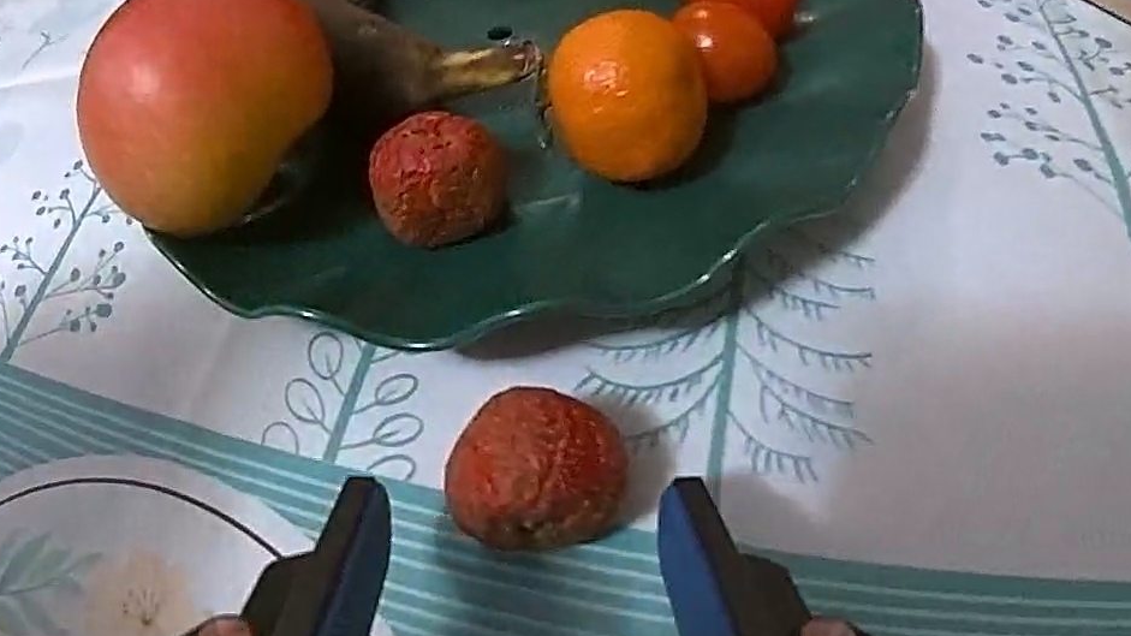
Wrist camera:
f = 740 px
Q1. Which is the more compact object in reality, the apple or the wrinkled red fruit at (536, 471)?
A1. The wrinkled red fruit.

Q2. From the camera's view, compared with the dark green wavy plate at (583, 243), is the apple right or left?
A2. Left.

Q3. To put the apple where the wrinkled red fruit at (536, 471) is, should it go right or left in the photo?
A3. Right.

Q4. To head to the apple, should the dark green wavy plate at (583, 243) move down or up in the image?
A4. Up.

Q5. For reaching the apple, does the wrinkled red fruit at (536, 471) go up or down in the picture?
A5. Up.

